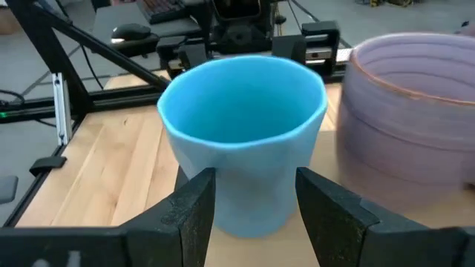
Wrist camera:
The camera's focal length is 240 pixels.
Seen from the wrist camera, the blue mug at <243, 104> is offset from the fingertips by 0.5 centimeters to the left.
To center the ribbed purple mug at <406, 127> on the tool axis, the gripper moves 7.0 centimeters to the right and 1.9 centimeters up.
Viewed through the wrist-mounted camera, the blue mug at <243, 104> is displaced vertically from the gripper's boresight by 1.4 centimeters up.
